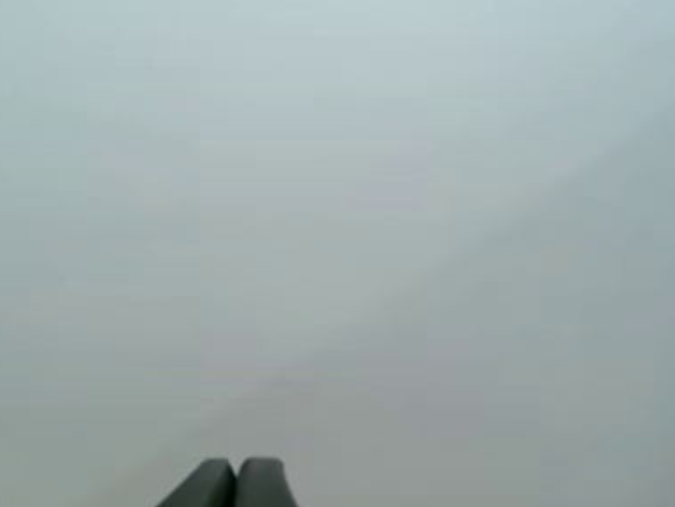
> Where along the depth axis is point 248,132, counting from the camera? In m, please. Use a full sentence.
From the lens, point 248,132 is about 0.482 m away.
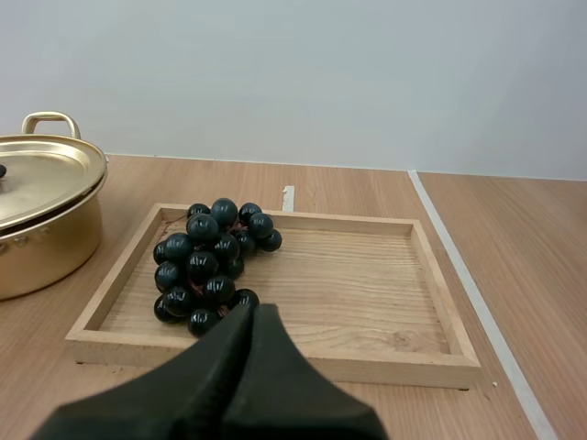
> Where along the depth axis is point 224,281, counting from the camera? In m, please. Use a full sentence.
From the lens, point 224,281 is about 0.236 m away.
